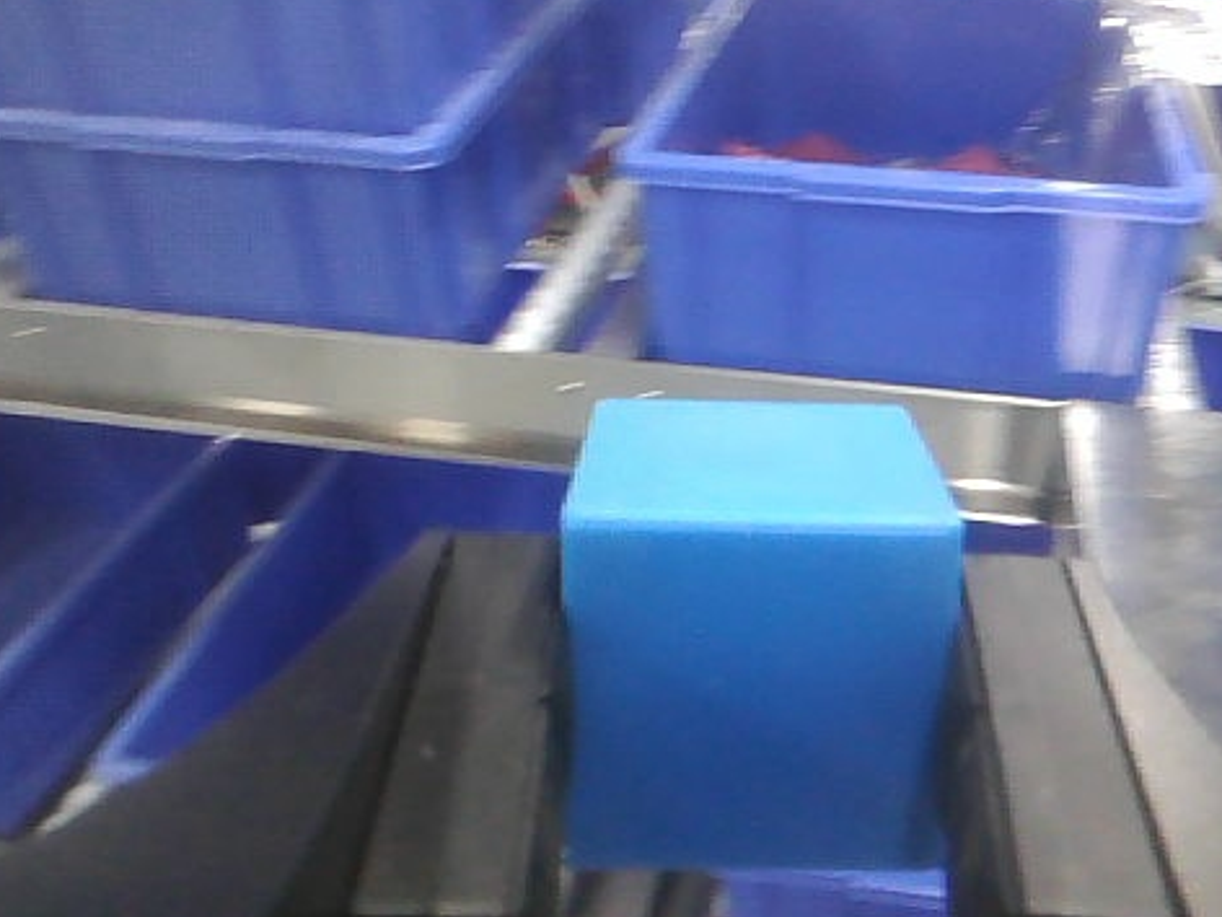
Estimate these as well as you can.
Q: Can I get the width of the blue block near [765, 550]? I need it in centimeters.
A: 3.2 cm.
